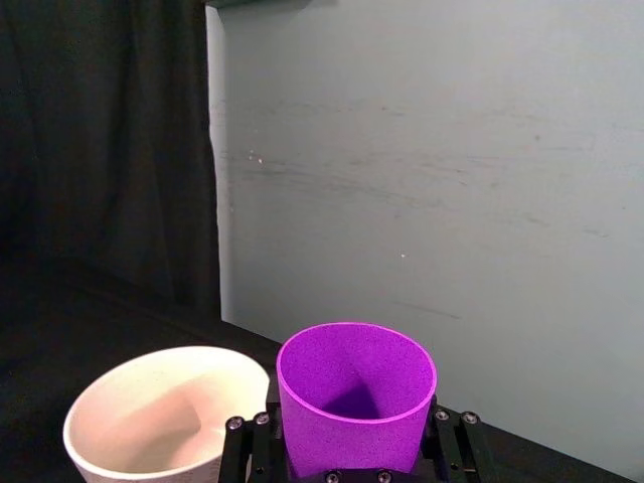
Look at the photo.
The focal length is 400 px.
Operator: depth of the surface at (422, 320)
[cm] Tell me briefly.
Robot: It's roughly 71.7 centimetres from the lens.
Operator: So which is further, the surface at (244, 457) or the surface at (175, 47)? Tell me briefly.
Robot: Farther: the surface at (175, 47)
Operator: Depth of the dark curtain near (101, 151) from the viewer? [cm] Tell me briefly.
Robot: It's about 75.9 centimetres away.
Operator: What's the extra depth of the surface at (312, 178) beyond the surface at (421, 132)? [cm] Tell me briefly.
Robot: Around 13.0 centimetres, I think.
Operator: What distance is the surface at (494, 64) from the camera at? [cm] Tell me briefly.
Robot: Estimated at 55.8 centimetres.
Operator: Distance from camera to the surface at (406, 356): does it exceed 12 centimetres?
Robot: yes
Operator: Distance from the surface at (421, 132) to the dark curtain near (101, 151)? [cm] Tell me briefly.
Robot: 59.8 centimetres or so.
